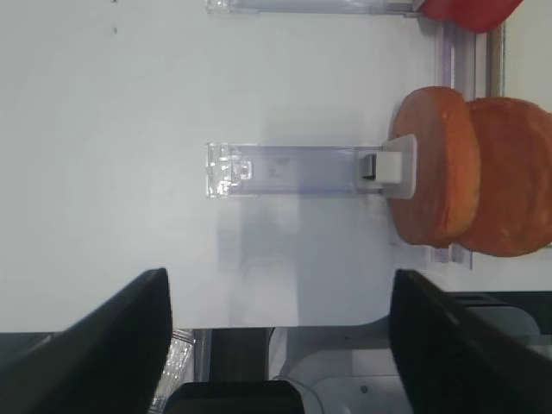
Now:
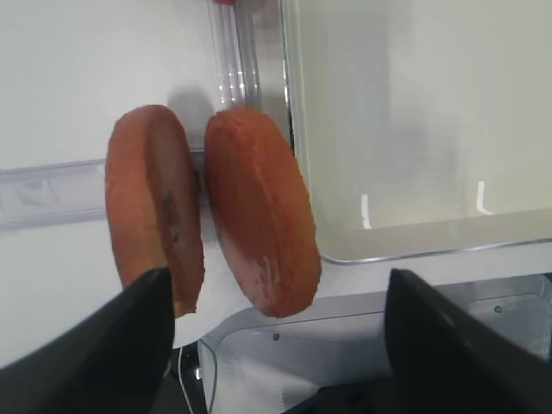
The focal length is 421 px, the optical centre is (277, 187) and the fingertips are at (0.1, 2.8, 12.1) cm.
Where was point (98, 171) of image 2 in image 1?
[342, 155]
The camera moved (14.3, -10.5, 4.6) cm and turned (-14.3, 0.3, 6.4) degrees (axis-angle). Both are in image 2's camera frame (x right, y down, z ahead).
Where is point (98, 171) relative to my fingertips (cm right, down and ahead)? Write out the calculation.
Same point in image 1: (342, 155)
Lens distortion: small
Without the rotation = (342, 155) rotated by (14.3, -0.3, -6.4) degrees = (333, 38)
Shift in x = 333 - 98 = 235 px
Pixels from centre = 333 - 277 = 56 px
Depth = (focal length * move right - pixels from centre * move ahead) / shift = (421 * 14.3 - 56 * 4.6) / 235 = (6020.3 - 257.6) / 235 = 5762.7 / 235 = 24.5 cm
Right of the camera = (x - centre x) * depth / focal length = (98 - 277) * 24.5 / 421 = -10.4 cm
Down from the camera = (y - centre y) * depth / focal length = (171 - 187) * 24.5 / 421 = -0.9 cm
From the fingertips = (right, down, depth) - fingertips = (-10.4, -0.9, 24.5) - (0.1, 2.8, 12.1) = (-10.5, -3.7, 12.4) cm
Would closing now pinch that exact spot? no
